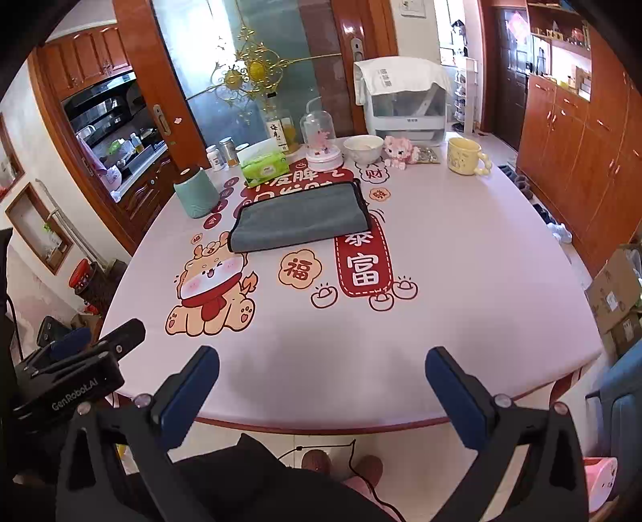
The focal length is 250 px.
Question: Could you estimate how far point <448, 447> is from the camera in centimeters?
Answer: 73.3 cm

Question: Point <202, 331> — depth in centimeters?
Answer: 40.6 cm

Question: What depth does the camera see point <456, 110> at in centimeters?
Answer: 239.6 cm

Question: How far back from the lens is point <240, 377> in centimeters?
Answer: 34.3 cm

